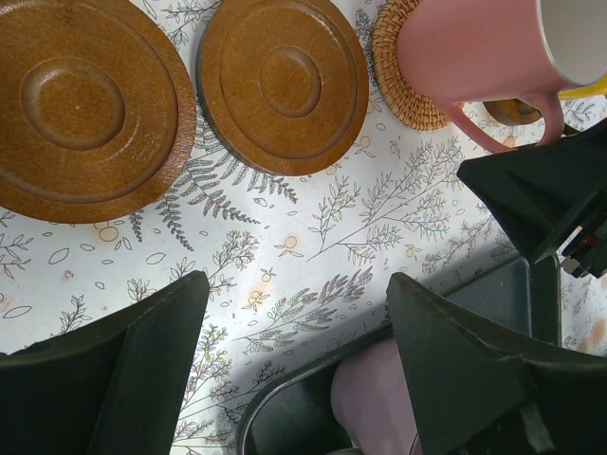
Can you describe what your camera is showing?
Two round brown plates and a pink mug by a woven coaster are on a leaf-patterned cloth, with a dark bin holding another pink item at the bottom and black gripper parts at the edges.
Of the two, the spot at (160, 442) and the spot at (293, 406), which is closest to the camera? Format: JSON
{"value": "spot at (160, 442)"}
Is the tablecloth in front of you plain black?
No, it is a light cloth with a printed pattern of leaves and sprigs.
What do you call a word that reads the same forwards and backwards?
A palindrome
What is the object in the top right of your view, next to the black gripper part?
It is a pink mug with a handle.
